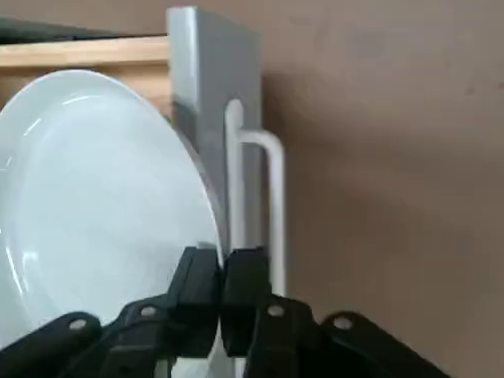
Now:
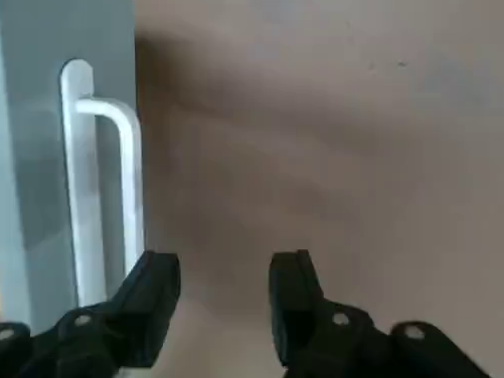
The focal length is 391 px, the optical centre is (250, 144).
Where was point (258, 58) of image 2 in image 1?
[358, 88]
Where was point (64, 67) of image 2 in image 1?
[227, 105]
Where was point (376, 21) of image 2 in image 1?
[475, 45]
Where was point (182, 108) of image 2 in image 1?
[288, 137]
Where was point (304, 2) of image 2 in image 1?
[401, 33]
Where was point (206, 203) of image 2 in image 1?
[312, 226]
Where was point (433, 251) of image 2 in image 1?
out of view
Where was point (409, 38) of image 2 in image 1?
out of view
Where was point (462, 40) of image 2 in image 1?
out of view
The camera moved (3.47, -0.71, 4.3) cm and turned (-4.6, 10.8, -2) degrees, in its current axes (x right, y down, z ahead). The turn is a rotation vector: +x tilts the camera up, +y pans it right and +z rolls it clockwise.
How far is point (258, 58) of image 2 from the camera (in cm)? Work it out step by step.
Same point in image 1: (358, 88)
Lens distortion: small
With the camera's turn undone = (358, 88) rotated by (4.6, -10.8, 2) degrees = (285, 60)
Shift in x = 285 - 258 = 27 px
Pixels from centre = 285 - 250 = 35 px
Depth = (focal length × move right - pixels from centre × move ahead) / shift = (391 × 3.47 - 35 × 4.3) / 27 = (1356.77 - 150.5) / 27 = 1206.27 / 27 = 44.7 cm
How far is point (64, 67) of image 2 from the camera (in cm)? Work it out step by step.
Same point in image 1: (227, 105)
Lens distortion: small
With the camera's turn undone = (227, 105) rotated by (4.6, -10.8, 2) degrees = (153, 69)
Shift in x = 153 - 64 = 89 px
Pixels from centre = 153 - 250 = -97 px
Depth = (focal length × move right - pixels from centre × move ahead) / shift = (391 × 3.47 - (-97) × 4.3) / 89 = (1356.77 - (-417.1)) / 89 = 1773.87 / 89 = 19.9 cm
